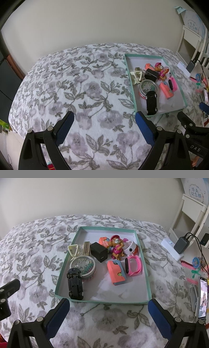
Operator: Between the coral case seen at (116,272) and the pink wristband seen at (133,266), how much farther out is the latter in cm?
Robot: About 4.2 cm
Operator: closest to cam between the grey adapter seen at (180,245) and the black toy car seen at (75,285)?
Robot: The black toy car
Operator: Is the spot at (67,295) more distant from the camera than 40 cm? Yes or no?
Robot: No
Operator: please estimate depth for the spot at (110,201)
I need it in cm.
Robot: About 46.2 cm
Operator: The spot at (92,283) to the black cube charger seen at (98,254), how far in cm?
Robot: About 8.0 cm
